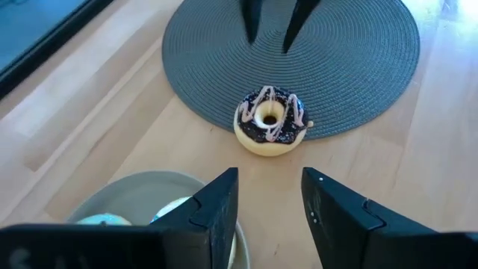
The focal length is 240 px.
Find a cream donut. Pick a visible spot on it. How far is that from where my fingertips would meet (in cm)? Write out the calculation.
Where the fingertips would meet: pixel (263, 180), depth: about 11.0 cm
Cream donut: pixel (272, 123), depth: about 27.1 cm
Forward = object depth - fingertip depth = 27.1 - 11.0 = 16.1 cm
Right of the fingertips: about 2.5 cm
Down from the fingertips: about -3.5 cm
Straight-line distance = sqrt(forward^2 + right^2 + down^2) = sqrt(16.1^2 + 2.5^2 + (-3.5)^2) = 16.7 cm
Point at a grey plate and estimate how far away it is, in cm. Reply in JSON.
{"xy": [135, 196], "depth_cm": 27.3}
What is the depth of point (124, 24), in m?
0.42
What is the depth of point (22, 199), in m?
0.29
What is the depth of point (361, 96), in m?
0.31
